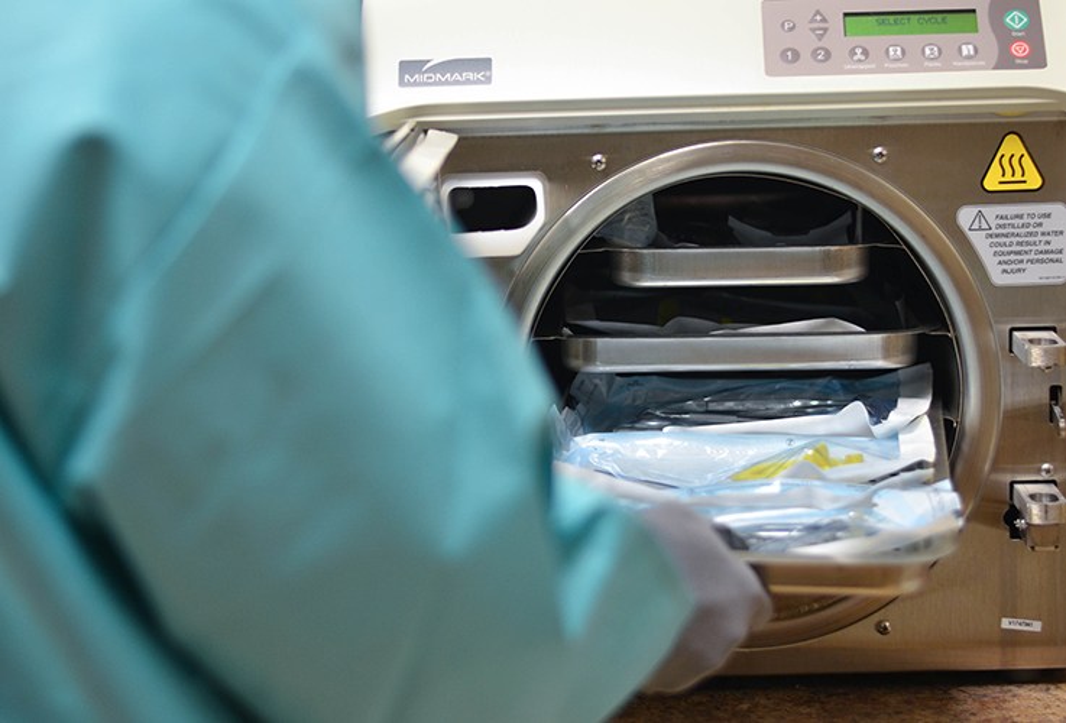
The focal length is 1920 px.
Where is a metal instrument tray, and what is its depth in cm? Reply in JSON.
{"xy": [742, 352], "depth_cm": 124.6}
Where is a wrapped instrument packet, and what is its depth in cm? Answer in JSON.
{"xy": [780, 461], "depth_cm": 118.2}
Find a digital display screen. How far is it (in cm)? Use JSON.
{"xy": [910, 23], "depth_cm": 119.3}
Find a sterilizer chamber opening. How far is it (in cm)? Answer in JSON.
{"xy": [748, 285], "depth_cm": 130.5}
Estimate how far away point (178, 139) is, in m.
0.732
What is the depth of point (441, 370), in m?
0.756
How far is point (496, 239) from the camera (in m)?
1.228
